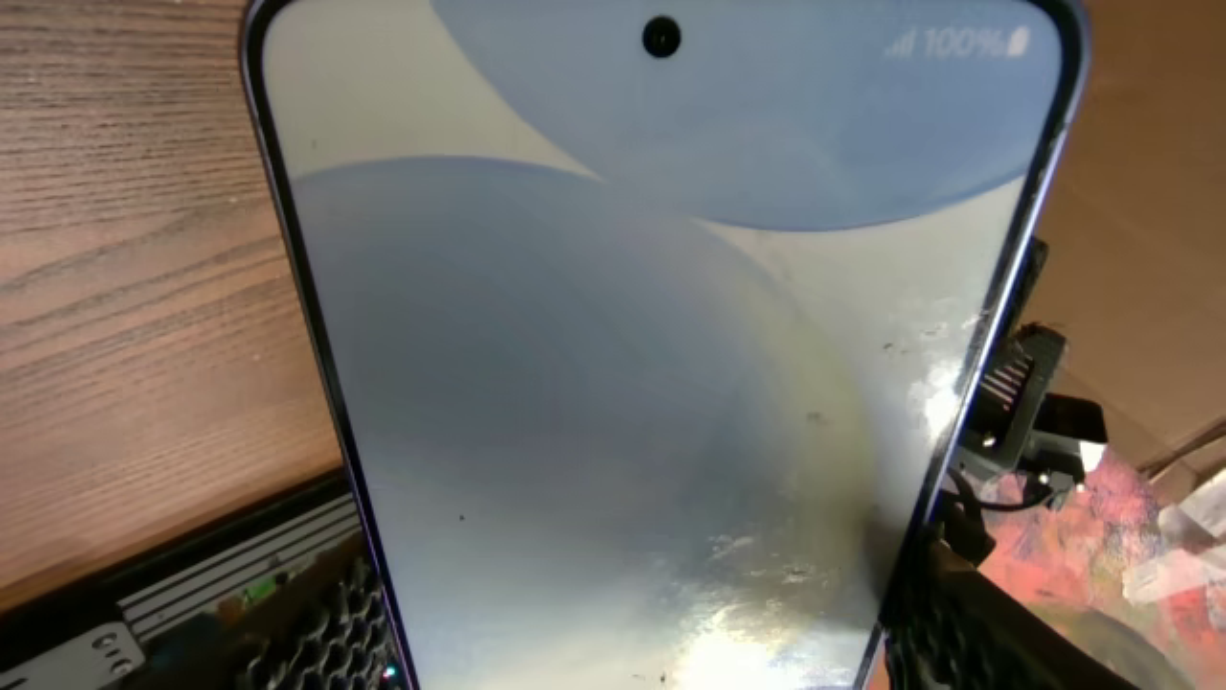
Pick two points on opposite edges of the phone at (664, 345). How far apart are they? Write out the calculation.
Actual size ≈ 7.8 cm
Edge pixels: (317, 345), (991, 345)
Size in the image = 991 - 317 = 674 px
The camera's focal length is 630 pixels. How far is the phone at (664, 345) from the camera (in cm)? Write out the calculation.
Depth = focal length × actual size / size in the image = 630 × 7.8 / 674 = 7.3 cm
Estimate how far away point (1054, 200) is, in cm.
78.7
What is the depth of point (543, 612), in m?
0.092
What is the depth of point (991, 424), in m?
0.330
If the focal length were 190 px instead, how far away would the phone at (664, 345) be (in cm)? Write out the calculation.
Depth = focal length × actual size / size in the image = 190 × 7.8 / 674 = 2.2 cm
